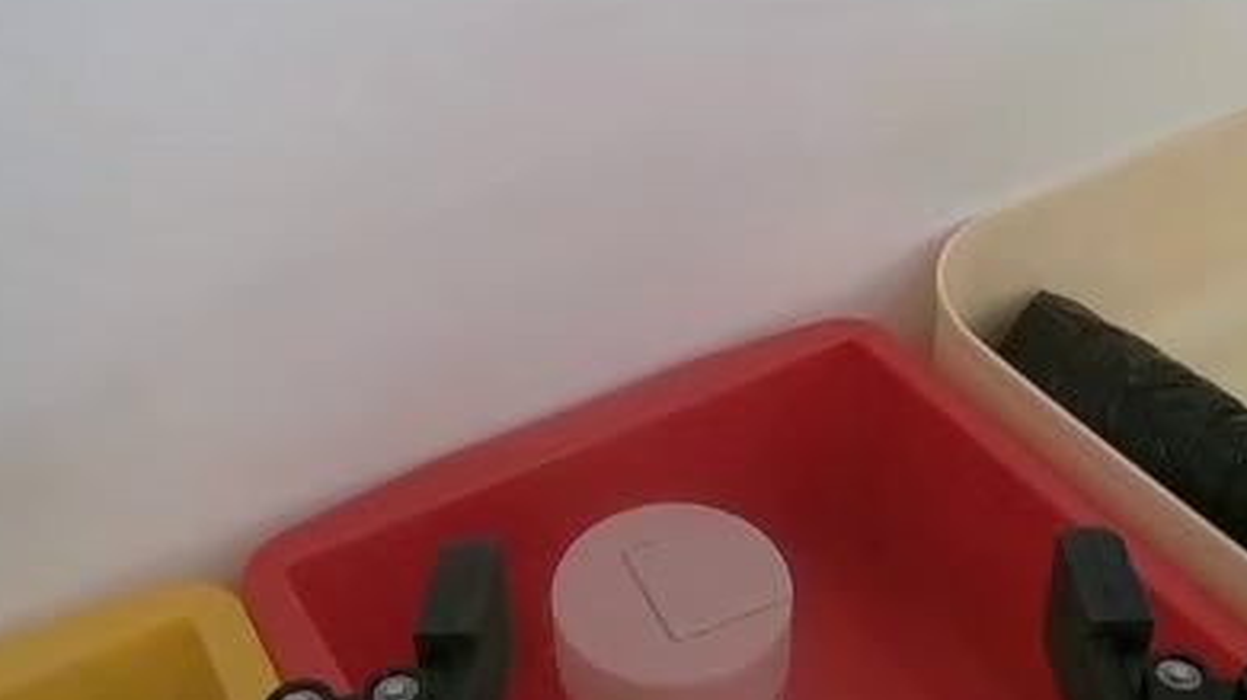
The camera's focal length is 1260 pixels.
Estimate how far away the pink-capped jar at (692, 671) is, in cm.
25.7
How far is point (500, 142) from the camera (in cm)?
27.4
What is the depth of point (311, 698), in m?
0.15
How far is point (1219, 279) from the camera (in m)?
0.50
